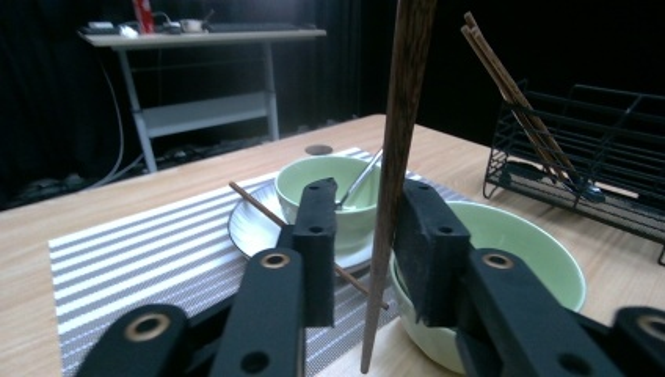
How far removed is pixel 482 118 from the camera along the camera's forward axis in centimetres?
120.6

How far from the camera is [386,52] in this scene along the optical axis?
1.55m

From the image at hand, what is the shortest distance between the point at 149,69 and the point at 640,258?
6.830 ft

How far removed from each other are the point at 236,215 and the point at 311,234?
0.31m

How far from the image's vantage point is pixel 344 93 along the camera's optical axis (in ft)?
8.71

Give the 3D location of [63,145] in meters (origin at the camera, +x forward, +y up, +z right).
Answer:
(1.766, 0.229, -1.407)

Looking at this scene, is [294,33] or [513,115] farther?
[294,33]

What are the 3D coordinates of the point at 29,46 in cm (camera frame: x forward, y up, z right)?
(154.0, 64.9, -137.9)

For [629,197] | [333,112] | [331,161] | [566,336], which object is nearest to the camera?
[566,336]

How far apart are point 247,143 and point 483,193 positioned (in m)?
2.03

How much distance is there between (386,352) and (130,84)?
176.5cm

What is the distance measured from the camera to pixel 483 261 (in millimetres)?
68

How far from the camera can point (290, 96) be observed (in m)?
2.42

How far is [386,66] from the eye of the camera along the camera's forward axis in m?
1.58

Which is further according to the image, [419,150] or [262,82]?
[262,82]

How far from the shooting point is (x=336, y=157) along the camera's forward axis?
0.40m

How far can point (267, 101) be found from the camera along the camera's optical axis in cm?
208.0

